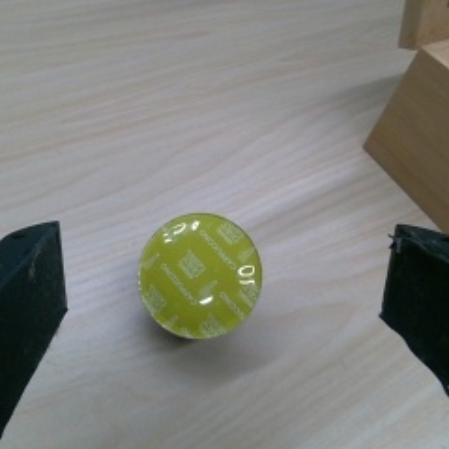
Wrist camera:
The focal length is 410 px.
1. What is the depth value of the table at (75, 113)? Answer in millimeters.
Looks like 275 millimetres.
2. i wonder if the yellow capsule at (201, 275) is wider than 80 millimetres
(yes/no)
no
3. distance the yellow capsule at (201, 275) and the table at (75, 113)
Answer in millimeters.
Just about 165 millimetres.
